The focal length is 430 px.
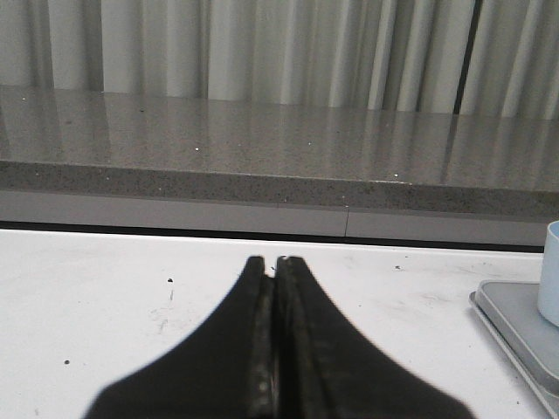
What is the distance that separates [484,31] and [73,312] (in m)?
1.125

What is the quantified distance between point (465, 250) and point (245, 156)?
0.343 meters

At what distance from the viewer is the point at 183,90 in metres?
1.159

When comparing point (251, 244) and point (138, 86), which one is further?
point (138, 86)

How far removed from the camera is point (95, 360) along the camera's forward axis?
0.367 metres

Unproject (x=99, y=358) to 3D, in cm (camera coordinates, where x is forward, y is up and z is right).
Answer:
(36.9, -14.4, -15.5)

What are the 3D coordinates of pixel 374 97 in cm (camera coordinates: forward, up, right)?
(115.4, 24.9, 25.3)

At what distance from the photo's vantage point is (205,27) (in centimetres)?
112.9

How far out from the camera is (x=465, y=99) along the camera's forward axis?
116.4 cm

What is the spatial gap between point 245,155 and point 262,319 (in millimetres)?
570

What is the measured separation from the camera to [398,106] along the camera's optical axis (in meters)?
1.177

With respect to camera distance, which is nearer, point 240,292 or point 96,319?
point 240,292

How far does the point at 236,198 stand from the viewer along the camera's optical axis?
579 millimetres

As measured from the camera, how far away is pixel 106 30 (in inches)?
42.82

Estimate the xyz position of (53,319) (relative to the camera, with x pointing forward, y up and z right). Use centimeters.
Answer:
(41.4, -12.4, -21.7)

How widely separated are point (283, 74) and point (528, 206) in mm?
717

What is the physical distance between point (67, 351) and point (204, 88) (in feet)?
3.018

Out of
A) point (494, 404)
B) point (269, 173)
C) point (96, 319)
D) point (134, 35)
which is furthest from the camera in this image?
point (134, 35)

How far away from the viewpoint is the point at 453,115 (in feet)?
3.726

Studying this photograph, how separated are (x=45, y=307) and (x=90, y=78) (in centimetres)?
89.0

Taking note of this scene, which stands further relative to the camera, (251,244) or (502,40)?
(502,40)

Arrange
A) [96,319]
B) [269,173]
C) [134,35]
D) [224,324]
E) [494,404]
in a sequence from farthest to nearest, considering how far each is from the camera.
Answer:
[134,35] > [269,173] > [96,319] > [494,404] > [224,324]

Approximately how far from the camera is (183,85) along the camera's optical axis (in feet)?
3.790
